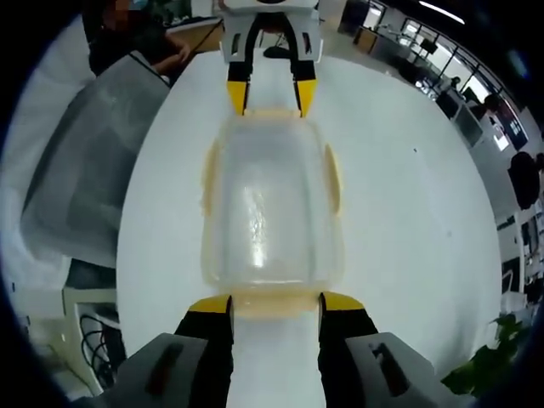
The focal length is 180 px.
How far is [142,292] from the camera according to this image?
0.170 metres

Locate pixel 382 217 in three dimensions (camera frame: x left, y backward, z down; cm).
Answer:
(-16.8, -24.3, 1.3)

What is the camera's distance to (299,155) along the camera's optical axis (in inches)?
8.72

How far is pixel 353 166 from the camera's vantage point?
27.3 centimetres

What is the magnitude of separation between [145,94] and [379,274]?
0.578 m

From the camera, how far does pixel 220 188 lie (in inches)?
7.71

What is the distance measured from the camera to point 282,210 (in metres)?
0.190

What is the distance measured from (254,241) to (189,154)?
18.2 cm

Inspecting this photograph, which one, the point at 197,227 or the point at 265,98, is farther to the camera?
the point at 265,98

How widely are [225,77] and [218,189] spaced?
350 mm

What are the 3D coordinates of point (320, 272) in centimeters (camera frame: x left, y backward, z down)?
(-4.7, -17.0, 6.4)

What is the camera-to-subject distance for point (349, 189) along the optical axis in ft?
0.836

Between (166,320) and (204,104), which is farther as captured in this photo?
(204,104)

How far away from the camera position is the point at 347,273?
20.8 cm

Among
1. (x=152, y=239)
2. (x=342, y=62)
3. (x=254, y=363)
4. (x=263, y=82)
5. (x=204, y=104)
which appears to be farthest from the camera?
(x=342, y=62)

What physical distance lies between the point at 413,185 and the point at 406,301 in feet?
0.716

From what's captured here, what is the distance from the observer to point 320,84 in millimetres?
372
